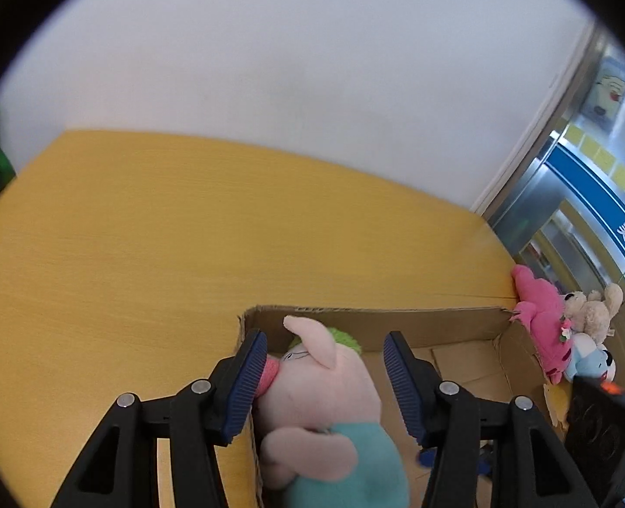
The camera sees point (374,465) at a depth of 0.12 m.
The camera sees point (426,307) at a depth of 0.39 m.
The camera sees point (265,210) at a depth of 0.41 m.
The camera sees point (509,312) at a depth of 0.33 m.
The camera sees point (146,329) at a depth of 0.22 m.
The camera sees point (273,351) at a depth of 0.23 m.
